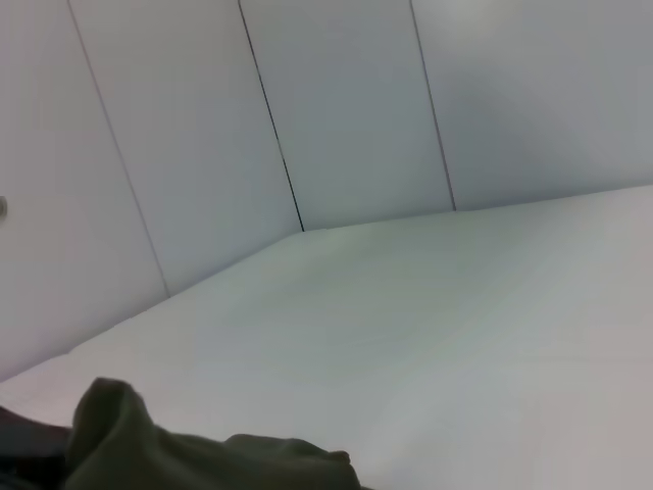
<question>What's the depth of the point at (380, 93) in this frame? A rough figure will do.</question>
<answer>about 44 inches</answer>
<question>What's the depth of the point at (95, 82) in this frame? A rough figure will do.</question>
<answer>about 39 inches</answer>
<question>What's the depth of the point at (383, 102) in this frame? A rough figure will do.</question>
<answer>about 44 inches</answer>
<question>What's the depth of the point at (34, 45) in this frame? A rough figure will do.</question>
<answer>about 37 inches</answer>
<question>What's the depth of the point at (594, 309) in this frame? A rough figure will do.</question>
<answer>about 22 inches</answer>
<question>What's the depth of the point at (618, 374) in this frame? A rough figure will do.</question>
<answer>about 17 inches</answer>
